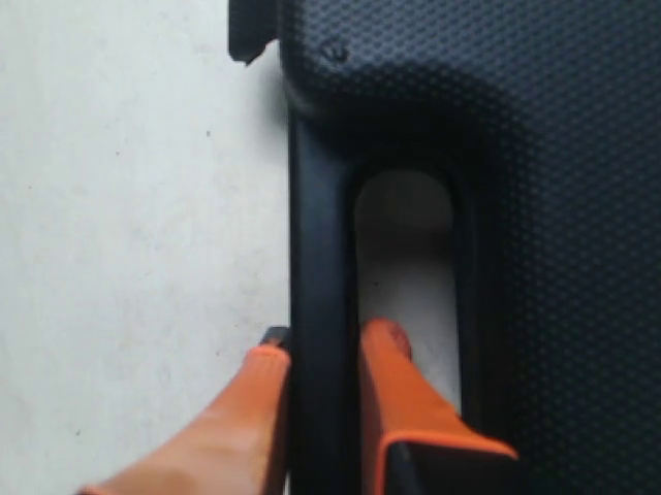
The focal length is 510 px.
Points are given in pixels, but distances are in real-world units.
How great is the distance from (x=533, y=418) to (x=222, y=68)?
0.435ft

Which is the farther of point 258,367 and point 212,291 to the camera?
point 212,291

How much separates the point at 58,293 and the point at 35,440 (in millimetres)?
47

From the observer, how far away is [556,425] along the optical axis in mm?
96

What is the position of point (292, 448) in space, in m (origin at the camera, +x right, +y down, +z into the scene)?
(-0.007, 0.044, 0.101)

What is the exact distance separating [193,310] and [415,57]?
0.10 meters

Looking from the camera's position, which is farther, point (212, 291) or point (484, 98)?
point (212, 291)

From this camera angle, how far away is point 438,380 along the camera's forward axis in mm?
141

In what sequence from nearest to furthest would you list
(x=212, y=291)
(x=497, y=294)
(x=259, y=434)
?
(x=259, y=434) < (x=497, y=294) < (x=212, y=291)

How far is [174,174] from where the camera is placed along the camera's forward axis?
0.16 m

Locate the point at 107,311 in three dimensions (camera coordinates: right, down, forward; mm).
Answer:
(-71, 28, 164)

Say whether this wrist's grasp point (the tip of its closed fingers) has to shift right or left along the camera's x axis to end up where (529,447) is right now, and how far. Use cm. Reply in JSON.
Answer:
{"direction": "right", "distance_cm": 3.9}

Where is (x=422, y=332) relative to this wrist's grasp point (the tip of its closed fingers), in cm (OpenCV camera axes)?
(2.7, -0.2, 2.3)

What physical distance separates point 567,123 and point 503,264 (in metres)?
0.03

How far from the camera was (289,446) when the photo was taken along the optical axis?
101mm

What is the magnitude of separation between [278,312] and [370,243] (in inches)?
1.36

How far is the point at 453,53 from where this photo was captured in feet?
0.33

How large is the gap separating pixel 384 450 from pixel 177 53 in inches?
5.66

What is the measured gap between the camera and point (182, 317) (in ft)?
0.52

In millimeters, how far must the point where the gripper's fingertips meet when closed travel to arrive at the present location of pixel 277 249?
45

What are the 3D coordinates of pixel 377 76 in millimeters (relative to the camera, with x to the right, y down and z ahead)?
(9, -29, 99)

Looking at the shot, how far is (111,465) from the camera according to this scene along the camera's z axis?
6.19 inches

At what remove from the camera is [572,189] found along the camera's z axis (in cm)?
9.9

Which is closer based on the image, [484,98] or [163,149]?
[484,98]

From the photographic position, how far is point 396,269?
14.6 centimetres

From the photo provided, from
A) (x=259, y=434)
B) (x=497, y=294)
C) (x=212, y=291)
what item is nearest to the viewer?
(x=259, y=434)

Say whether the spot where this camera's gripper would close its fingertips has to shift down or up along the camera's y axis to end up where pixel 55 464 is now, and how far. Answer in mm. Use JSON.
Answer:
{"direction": "down", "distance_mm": 43}
